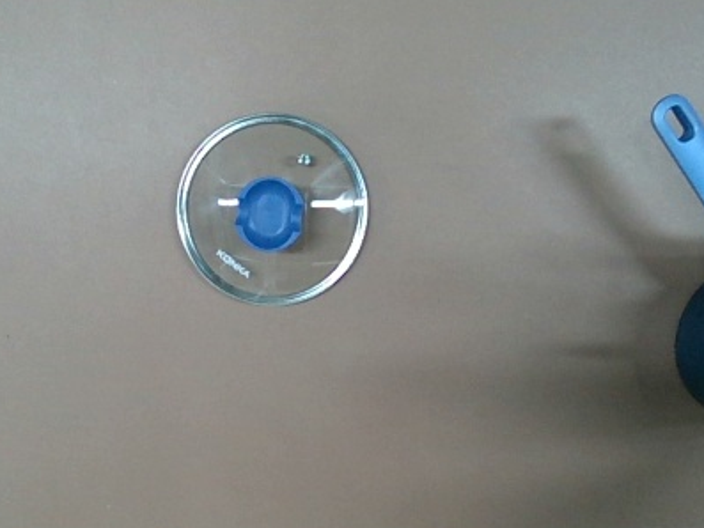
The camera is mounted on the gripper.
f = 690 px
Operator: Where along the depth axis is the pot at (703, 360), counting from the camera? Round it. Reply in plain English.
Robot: Roughly 61 cm from the viewpoint.
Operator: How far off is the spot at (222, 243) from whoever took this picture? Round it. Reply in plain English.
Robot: That's 63 cm.
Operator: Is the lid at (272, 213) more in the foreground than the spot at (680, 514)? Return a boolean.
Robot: True
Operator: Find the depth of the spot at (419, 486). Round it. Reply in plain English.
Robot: I'd say 66 cm.
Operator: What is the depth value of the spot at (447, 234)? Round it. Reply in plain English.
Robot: I'd estimate 64 cm.
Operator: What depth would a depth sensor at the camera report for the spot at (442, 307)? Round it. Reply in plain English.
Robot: The camera is 65 cm from the spot at (442, 307).
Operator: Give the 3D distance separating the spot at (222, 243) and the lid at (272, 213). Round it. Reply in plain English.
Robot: It's about 8 cm.
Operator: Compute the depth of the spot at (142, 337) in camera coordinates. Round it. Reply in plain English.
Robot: 63 cm, roughly.
